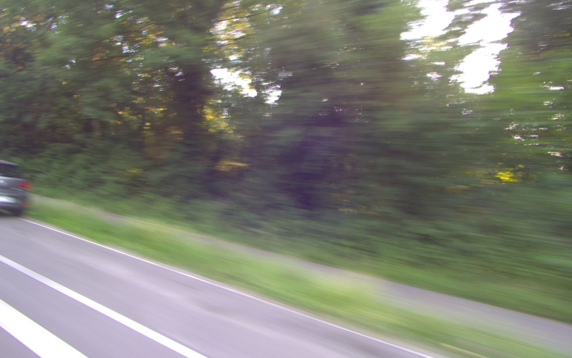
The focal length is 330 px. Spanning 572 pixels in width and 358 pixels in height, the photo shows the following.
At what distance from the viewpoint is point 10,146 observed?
20.4 m

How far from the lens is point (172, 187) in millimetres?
14636

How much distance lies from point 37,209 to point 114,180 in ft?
18.9

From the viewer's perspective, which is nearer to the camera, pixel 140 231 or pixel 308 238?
pixel 140 231

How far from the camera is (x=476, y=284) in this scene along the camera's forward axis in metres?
7.35

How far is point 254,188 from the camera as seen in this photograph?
1261 cm

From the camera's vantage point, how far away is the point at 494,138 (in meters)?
7.42

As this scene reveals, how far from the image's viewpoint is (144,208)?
13.8 metres

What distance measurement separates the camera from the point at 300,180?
11071 millimetres

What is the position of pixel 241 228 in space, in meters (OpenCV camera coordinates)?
(-1.57, 1.67, 11.56)

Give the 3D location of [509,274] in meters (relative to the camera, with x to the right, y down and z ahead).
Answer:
(5.20, 2.14, 7.74)

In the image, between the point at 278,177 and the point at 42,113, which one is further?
the point at 42,113

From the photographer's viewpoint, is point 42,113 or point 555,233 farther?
point 42,113

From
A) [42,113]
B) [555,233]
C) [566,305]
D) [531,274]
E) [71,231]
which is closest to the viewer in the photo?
[566,305]

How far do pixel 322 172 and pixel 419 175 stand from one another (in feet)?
11.3

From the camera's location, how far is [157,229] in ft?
23.3

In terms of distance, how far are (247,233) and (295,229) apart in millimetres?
1603

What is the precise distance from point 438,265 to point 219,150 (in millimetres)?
14725

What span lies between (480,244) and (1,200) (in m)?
12.0

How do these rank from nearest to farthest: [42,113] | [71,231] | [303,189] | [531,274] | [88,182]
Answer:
[531,274], [71,231], [303,189], [88,182], [42,113]

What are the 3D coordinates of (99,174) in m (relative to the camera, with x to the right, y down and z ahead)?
(-9.24, -0.22, 16.17)

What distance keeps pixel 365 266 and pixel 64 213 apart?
8.53m

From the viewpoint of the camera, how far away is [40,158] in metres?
19.5
